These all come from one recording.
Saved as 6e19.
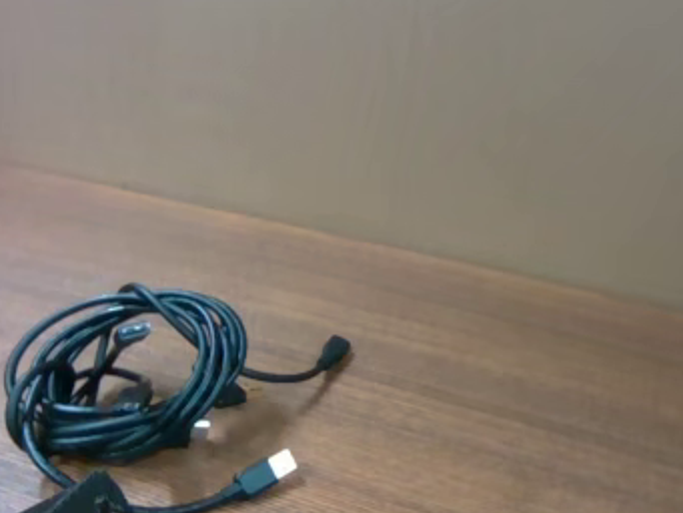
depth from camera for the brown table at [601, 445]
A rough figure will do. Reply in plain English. I'd say 39 cm.
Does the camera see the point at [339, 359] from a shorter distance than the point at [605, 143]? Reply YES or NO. YES.
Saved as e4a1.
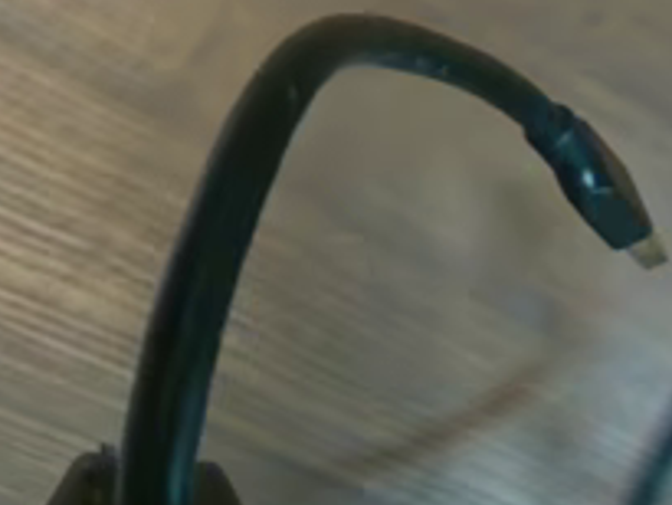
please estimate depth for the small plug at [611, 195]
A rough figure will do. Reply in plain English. Its depth is about 27 cm.
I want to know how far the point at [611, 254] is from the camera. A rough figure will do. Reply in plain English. Somewhere near 28 cm.
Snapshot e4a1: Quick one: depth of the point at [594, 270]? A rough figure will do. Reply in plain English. 28 cm or so.
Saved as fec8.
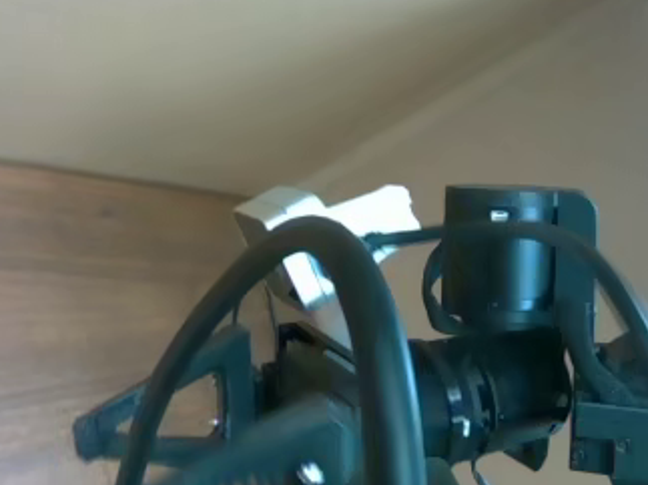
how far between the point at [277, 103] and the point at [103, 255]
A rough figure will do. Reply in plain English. They're about 26 cm apart.
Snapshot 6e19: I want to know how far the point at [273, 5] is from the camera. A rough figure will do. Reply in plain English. Maybe 63 cm.
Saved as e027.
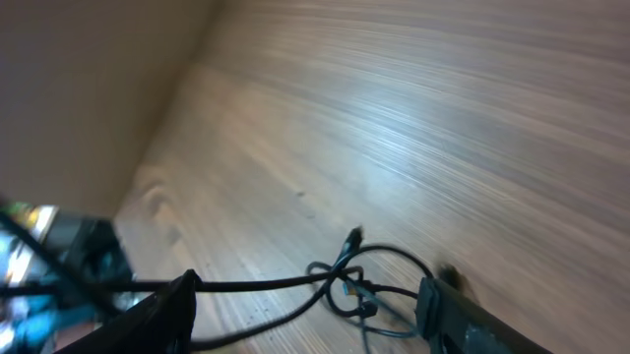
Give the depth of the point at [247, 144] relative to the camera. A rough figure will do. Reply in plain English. The depth is 59 cm.
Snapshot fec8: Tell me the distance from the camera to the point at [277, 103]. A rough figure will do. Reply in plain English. 79 cm from the camera.
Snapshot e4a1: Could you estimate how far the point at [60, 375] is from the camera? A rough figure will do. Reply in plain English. 22 cm, roughly.
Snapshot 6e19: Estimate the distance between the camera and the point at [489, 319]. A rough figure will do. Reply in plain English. 53 cm, roughly.
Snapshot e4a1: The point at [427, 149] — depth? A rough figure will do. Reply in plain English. Around 25 cm.
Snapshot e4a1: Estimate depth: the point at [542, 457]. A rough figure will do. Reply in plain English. Looks like 28 cm.
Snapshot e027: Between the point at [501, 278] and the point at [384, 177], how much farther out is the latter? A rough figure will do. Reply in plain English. Roughly 10 cm farther from the camera.
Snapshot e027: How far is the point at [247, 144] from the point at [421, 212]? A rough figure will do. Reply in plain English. 35 cm or so.
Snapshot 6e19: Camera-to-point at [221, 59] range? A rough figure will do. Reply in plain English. Somewhere near 67 cm.
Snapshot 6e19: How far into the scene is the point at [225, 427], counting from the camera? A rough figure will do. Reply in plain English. Roughly 40 cm from the viewpoint.
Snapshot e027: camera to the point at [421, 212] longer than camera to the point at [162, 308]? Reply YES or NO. YES.
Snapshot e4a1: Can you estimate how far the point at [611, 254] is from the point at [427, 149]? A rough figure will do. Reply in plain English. 6 cm
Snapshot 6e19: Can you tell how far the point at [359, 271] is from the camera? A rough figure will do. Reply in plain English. Looks like 61 cm.
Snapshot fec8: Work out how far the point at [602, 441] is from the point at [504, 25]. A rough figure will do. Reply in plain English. roughly 71 cm
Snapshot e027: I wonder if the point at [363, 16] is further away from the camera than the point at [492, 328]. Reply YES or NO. YES.
